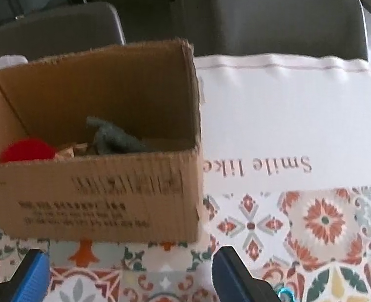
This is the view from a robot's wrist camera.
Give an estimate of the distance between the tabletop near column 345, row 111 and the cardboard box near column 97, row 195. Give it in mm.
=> About 402 millimetres.
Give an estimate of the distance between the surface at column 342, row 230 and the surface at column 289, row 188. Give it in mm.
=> About 83 millimetres.
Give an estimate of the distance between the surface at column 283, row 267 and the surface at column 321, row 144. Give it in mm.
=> About 187 millimetres.
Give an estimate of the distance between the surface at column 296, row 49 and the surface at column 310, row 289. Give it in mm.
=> About 471 millimetres.
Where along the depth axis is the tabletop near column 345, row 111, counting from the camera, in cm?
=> About 43.4 centimetres.
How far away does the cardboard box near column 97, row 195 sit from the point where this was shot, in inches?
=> About 8.9 inches.
